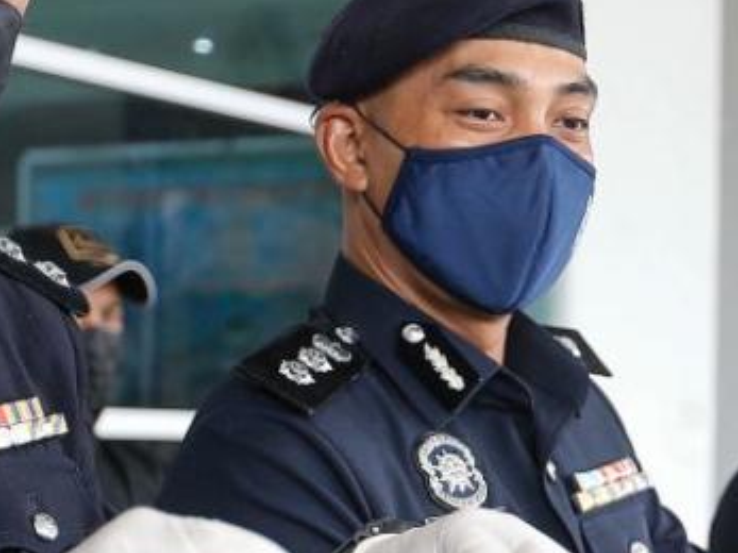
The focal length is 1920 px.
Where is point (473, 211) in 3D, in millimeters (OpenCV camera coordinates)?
(96, -60, 1778)

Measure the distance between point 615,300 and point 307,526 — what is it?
13.7ft

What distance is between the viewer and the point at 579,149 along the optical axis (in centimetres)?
184

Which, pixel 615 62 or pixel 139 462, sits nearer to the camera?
pixel 139 462

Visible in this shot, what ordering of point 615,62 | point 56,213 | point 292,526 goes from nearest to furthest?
point 292,526
point 56,213
point 615,62

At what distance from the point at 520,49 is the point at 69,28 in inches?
91.6

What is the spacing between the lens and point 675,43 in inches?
235

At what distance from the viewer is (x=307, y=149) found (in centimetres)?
472

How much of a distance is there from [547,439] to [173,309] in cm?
259

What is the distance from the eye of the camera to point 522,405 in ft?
5.91

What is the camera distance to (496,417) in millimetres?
1788

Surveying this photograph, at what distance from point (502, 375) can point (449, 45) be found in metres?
0.31

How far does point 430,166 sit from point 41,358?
17.7 inches

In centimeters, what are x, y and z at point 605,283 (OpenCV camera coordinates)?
(69, 2, 561)

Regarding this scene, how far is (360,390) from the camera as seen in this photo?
170 cm

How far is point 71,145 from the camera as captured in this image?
13.1 feet

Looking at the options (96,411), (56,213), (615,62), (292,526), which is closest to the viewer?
(292,526)

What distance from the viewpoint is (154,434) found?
420 centimetres

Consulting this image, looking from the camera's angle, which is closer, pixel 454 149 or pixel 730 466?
pixel 454 149

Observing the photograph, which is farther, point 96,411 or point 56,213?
point 56,213

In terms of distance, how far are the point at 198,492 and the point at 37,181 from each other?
236 cm

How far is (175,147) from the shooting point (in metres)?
4.30

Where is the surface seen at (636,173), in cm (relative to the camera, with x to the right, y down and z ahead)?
(80, -31, 575)
